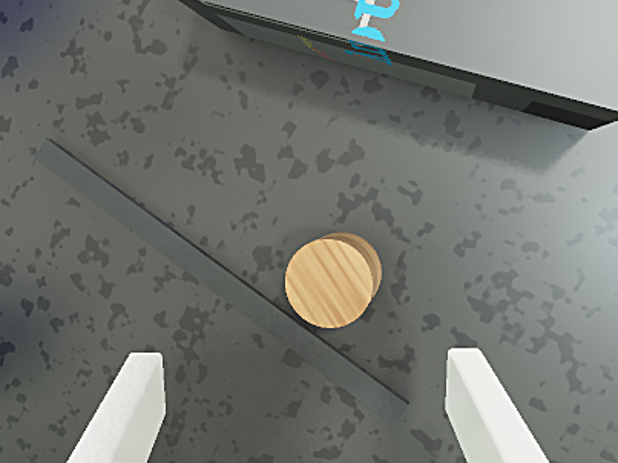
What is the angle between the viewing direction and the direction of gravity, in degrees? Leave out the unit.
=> 14
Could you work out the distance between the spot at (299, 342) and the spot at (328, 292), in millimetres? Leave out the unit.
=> 33
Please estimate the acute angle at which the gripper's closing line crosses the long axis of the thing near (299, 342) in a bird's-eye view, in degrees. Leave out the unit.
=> 34
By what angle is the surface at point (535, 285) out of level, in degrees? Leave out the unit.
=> 0
